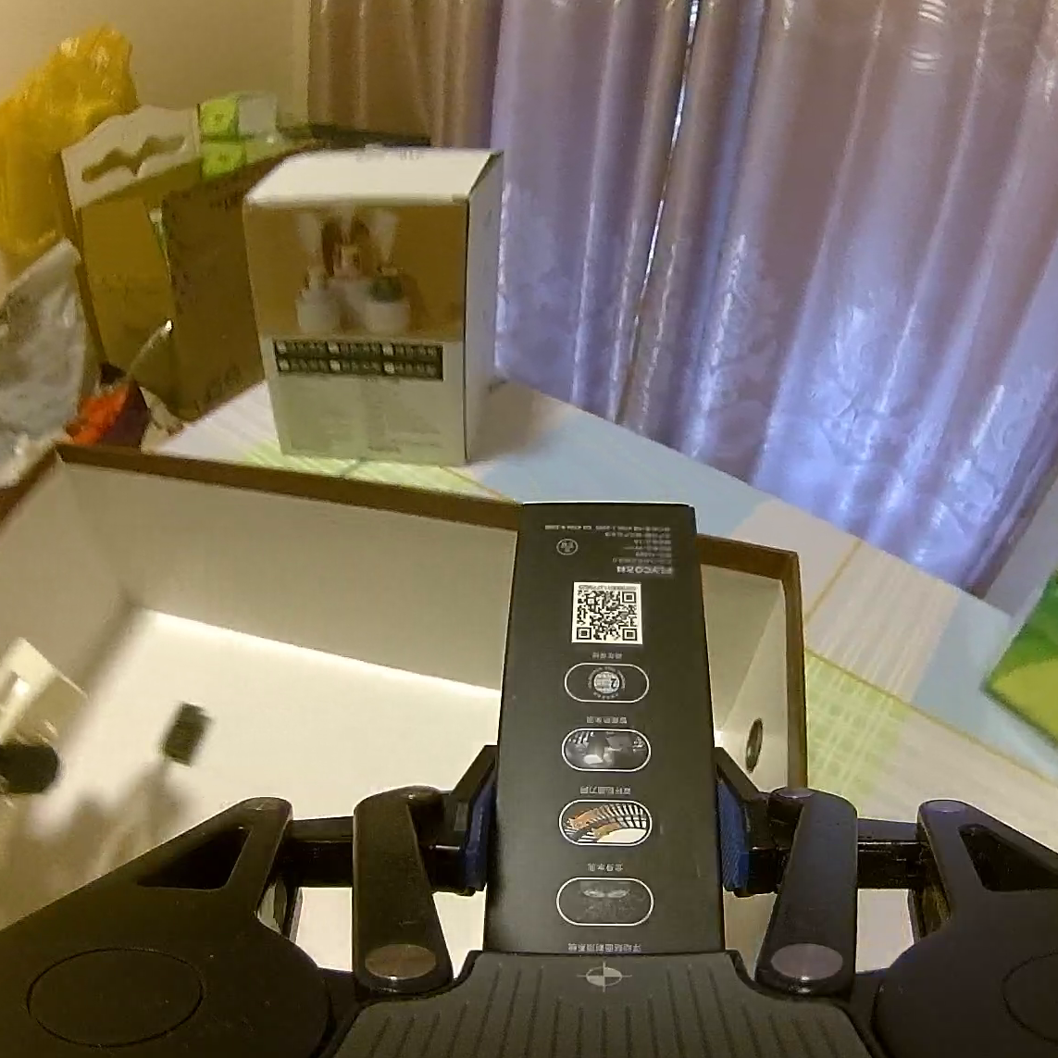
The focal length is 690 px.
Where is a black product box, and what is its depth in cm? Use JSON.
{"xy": [606, 785], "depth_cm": 11.4}
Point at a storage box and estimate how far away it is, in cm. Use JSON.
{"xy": [370, 250], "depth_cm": 32.6}
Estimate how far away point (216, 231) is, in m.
0.837
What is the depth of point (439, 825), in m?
0.098
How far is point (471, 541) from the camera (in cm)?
25.4
